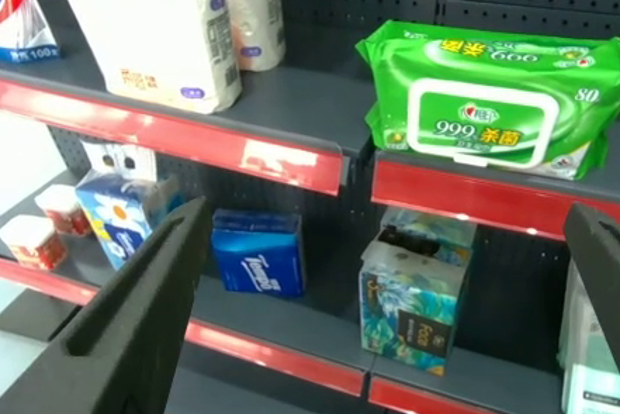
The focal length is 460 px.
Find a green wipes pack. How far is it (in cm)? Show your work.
Pixel: (499, 100)
Edges: (495, 165), (505, 33)
Apparent size = √((505 − 495)² + (165 − 33)²) = 132 px
Physical size ≈ 10.8 cm
Distance = focal length × physical size / apparent size = 460 × 10.8 / 132 = 37.6 cm
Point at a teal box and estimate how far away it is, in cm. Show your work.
Pixel: (411, 285)
Edges: (361, 287), (457, 315)
Apparent size = √((457 − 361)² + (315 − 287)²) = 100 px
Physical size ≈ 13.0 cm
Distance = focal length × physical size / apparent size = 460 × 13.0 / 100 = 59.8 cm
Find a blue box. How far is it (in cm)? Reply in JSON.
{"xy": [255, 238], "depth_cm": 72.9}
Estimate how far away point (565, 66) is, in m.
0.340
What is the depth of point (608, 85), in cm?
33.1
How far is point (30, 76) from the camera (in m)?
0.536
